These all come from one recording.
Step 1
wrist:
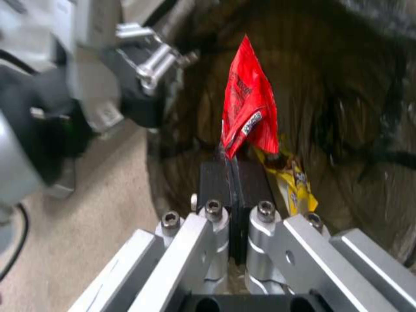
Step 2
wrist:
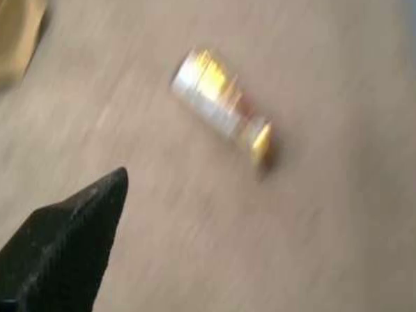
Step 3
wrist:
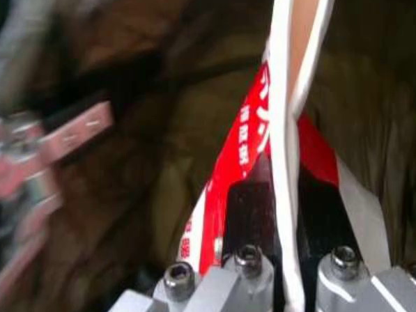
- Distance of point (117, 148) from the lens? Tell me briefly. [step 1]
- 81 cm from the camera.
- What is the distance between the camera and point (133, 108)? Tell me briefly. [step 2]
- Somewhere near 53 cm.
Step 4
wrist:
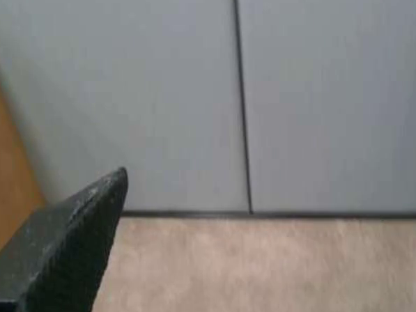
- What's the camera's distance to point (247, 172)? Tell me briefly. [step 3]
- Somewhere near 12 cm.
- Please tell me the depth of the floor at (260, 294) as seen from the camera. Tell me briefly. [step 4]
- Looks like 68 cm.
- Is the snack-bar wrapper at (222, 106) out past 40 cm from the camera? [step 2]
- yep
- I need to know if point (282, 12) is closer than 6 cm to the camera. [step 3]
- nope
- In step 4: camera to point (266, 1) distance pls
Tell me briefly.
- 62 cm from the camera.
